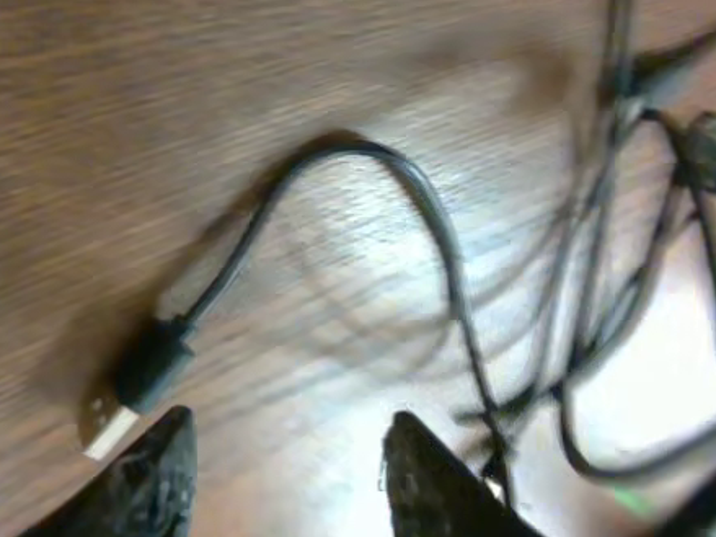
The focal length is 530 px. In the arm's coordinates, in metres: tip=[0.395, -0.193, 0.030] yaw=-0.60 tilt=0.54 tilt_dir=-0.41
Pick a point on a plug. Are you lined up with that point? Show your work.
Plug: at (132, 399)
Where the gripper would land: (211, 335)
Offset right in the picture ≈ -0.021 m
Offset up in the picture ≈ -0.006 m
Picture right, in the arm's axes = (cos(yaw), sin(yaw)) = (cos(-0.60), sin(-0.60)) = (0.825, -0.565)
Picture up, in the arm's axes = (-sin(yaw), cos(yaw)) = (0.565, 0.825)
Move = offset right × picture right + offset up × picture up = -0.021 × (0.825, -0.565) + (-0.006) × (0.565, 0.825) = (-0.021, 0.007) m
New position = tip + move = (0.395, -0.193) + (-0.021, 0.007) = (0.374, -0.186) m
Length of the move = √((-0.021)² + 0.007²) = 0.022 m
Lined up (within 0.02 m)? 0.022 ≥ 0.02, so no
